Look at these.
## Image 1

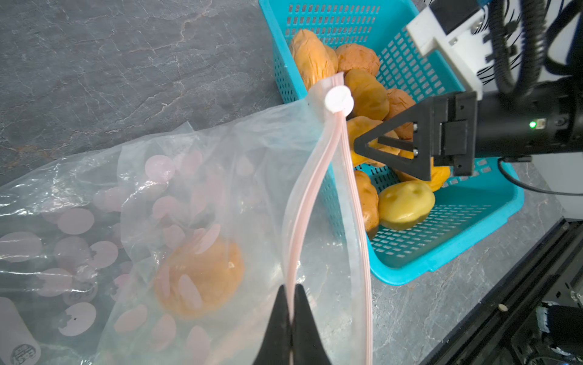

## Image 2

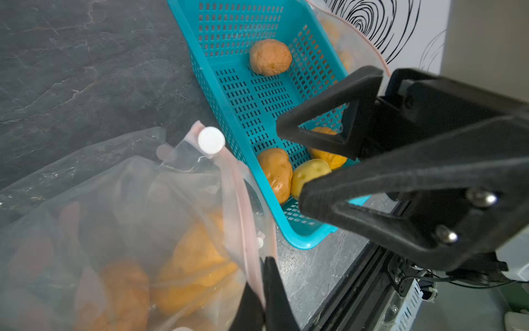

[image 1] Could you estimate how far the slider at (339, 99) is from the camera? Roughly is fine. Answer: 12 cm
